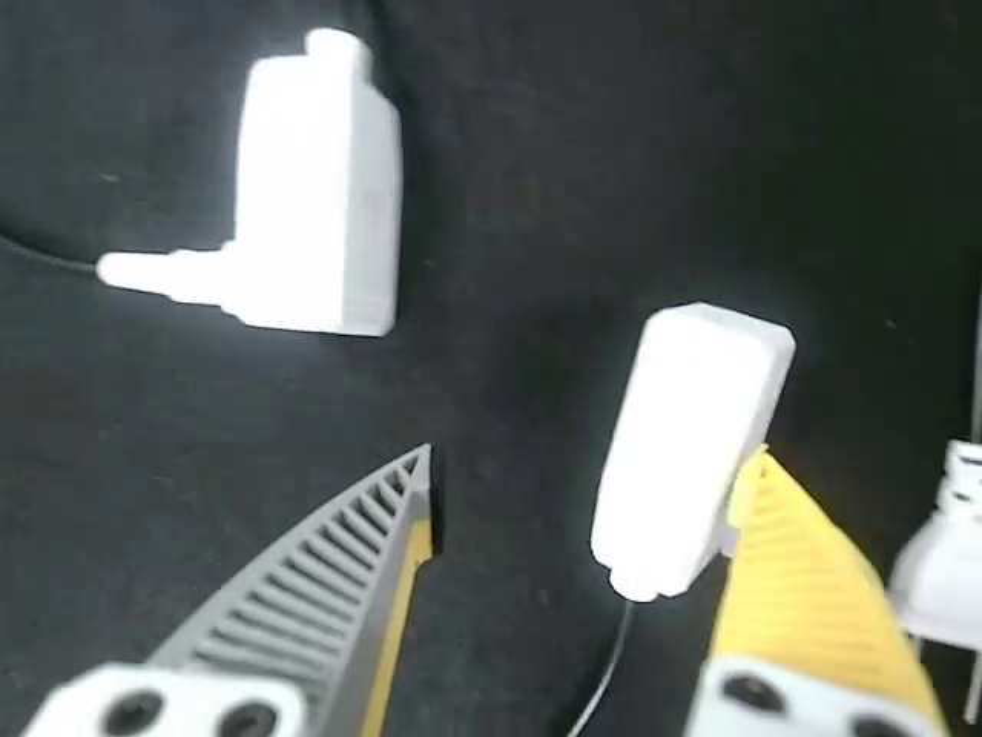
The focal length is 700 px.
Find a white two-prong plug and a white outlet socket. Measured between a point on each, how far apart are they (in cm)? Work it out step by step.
White two-prong plug: pixel (947, 539), depth ~ 13.5 cm
White outlet socket: pixel (683, 446), depth ~ 12.8 cm
Difference across the image ~ 5.6 cm
Depth difference = 13.5 - 12.8 = 0.7 cm
Straight-line distance = sqrt(difference across the image**2 + depth difference**2) = sqrt(5.6**2 + 0.7**2) = 5.6 cm
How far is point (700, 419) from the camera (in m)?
0.126
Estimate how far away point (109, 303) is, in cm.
15.7
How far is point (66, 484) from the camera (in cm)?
16.1
